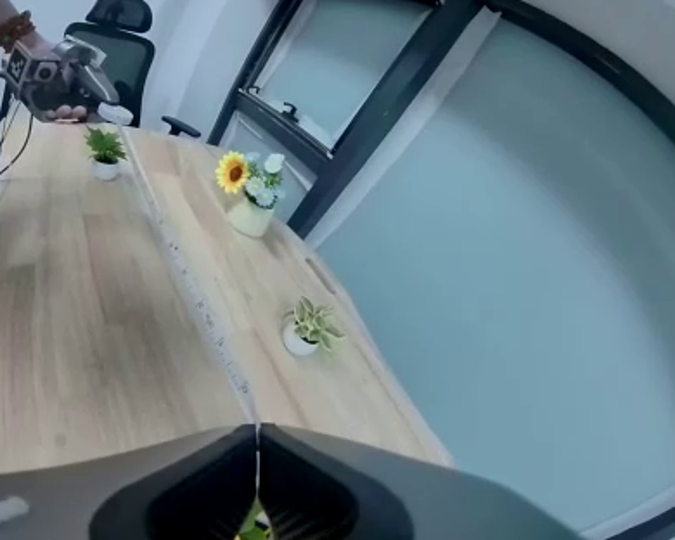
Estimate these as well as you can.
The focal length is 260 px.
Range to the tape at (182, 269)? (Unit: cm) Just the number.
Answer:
37.7
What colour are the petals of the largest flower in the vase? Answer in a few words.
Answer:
Bright yellow
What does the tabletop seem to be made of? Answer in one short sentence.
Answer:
The tabletop seems to be made of wood.
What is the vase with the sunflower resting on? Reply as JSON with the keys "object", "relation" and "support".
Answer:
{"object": "vase with the sunflower", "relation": "on", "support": "table"}
